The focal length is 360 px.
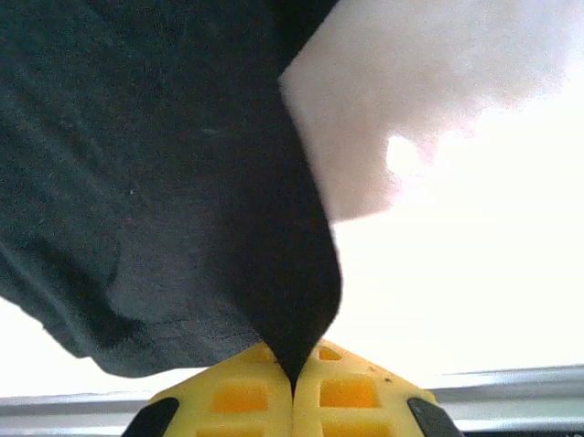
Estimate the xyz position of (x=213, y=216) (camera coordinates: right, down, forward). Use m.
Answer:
(-0.025, -0.001, 0.114)

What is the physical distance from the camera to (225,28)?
0.082 metres

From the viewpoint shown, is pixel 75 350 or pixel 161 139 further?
pixel 75 350

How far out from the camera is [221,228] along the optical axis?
0.116m

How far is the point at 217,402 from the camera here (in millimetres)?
66

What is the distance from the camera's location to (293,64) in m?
0.087

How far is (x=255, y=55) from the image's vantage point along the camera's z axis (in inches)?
3.35

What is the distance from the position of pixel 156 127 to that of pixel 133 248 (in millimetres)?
49

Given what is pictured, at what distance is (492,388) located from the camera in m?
0.154

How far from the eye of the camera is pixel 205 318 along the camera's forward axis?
140mm

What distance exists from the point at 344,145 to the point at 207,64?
4.0 centimetres

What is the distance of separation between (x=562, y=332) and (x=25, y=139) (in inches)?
7.52

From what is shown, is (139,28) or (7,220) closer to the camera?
(139,28)

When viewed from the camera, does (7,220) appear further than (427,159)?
Yes

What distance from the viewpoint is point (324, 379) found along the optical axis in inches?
2.76

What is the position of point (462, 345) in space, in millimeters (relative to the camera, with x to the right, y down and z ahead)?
(67, 50, 139)

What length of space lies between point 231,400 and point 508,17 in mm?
98

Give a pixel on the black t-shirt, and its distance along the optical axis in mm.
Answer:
(164, 200), 112 mm
